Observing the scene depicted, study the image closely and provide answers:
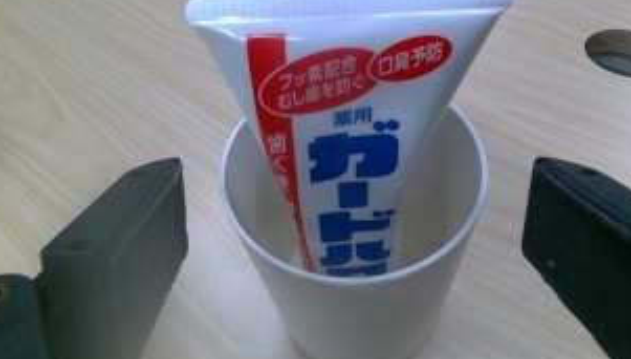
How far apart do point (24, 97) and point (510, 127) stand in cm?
32.7

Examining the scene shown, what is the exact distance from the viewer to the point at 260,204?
0.158 m

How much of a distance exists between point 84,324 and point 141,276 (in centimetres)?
1.1

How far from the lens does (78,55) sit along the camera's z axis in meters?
0.347

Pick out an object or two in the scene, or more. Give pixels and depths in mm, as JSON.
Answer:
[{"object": "cup", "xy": [357, 318], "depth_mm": 129}]

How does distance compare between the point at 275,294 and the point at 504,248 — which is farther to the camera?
the point at 504,248

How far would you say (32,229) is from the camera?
25.0cm

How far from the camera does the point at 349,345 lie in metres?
0.154

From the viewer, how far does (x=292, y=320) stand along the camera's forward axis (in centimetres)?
15.8

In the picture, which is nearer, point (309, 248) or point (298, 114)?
point (298, 114)

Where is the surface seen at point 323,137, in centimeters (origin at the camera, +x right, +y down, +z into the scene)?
(0.2, -0.9, 9.7)

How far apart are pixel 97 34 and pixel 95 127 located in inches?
4.41

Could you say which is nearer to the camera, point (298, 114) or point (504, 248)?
point (298, 114)

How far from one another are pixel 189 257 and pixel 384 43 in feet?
0.572

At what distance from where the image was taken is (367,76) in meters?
0.088

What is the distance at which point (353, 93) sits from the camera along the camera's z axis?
9.0 centimetres

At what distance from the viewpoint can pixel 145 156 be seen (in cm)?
27.3

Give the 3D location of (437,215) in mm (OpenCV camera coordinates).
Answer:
(45, 13, 168)
